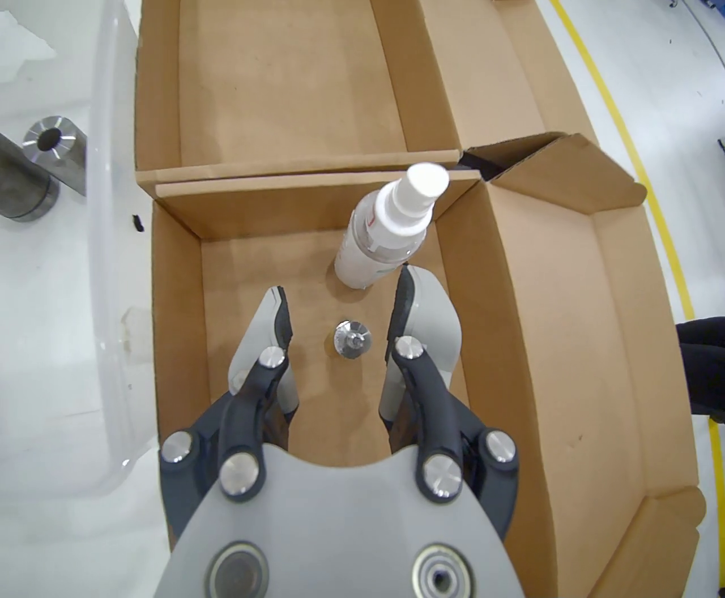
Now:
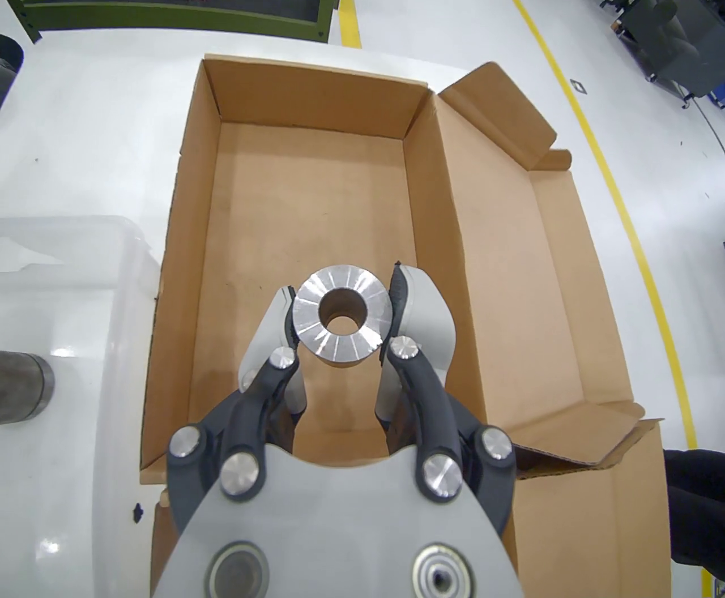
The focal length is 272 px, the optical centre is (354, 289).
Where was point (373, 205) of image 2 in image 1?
[335, 18]
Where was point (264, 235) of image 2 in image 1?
[232, 46]
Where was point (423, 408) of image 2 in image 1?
on the gripper
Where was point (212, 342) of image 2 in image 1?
[195, 134]
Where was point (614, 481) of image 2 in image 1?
[603, 262]
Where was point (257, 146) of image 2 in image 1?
out of view
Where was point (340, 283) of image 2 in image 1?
moved
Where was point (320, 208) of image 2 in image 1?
[283, 22]
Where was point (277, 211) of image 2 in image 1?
[242, 26]
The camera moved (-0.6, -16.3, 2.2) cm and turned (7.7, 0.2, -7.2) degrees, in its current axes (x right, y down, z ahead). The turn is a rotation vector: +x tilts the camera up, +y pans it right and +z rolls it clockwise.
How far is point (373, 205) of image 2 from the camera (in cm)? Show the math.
In image 1: (335, 18)
Lens distortion: too large to triangulate
Depth ≈ 28.5 cm
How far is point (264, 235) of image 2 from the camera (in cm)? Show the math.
In image 1: (232, 46)
Lens distortion: too large to triangulate
Depth ≈ 25.6 cm
